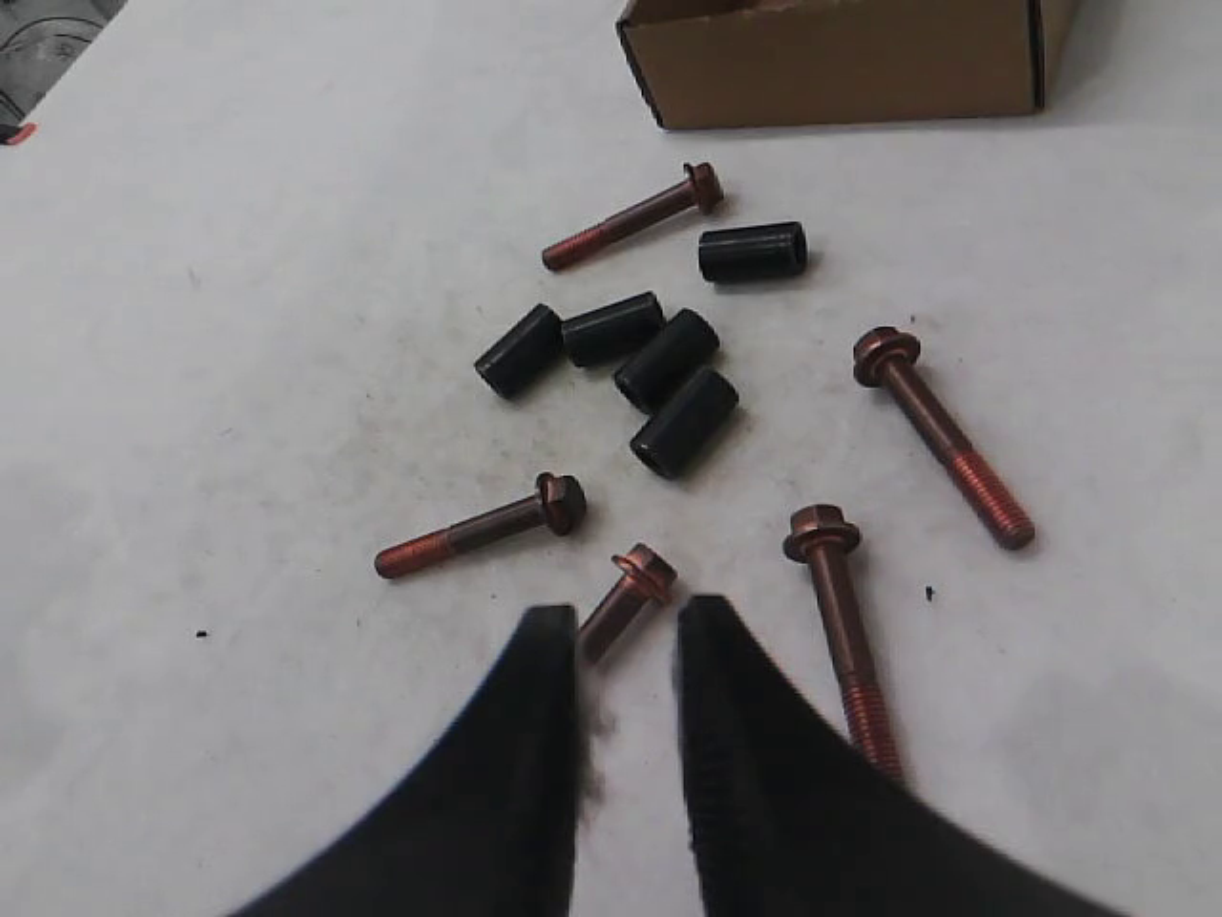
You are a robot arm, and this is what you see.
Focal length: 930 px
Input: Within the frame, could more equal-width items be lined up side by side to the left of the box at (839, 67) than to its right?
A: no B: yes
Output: B
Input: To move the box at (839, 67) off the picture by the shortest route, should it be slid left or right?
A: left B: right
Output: B
